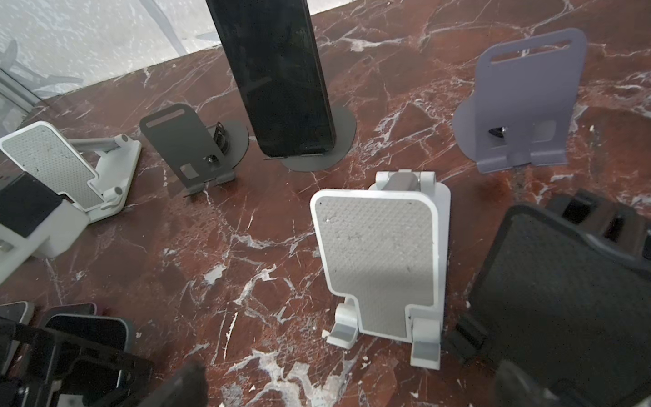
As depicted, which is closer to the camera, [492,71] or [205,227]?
[492,71]

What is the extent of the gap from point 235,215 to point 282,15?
0.563 feet

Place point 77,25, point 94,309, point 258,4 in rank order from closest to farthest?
point 258,4 < point 94,309 < point 77,25

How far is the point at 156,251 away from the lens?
0.319 m

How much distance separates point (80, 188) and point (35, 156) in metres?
0.046

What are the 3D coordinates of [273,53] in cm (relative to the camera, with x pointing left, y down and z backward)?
(3.7, -10.2, -22.5)

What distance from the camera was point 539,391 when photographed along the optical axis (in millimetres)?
74

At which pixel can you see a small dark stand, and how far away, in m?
(195, 147), 0.316 m

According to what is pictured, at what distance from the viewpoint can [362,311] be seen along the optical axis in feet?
0.616

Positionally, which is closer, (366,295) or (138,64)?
(366,295)

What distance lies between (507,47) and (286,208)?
20.4 cm

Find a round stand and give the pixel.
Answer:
[342, 134]

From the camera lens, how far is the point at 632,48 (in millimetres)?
239

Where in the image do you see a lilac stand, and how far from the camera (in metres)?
(530, 106), 0.189 metres

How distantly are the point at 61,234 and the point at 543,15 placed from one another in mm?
440

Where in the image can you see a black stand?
[583, 303]

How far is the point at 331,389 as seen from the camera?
199mm

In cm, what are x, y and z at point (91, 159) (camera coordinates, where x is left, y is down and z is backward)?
(32.8, -5.9, -45.8)

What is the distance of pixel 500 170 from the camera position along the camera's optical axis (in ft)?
0.736

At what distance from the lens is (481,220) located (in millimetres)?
216

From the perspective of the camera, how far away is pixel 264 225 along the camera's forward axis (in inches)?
11.24
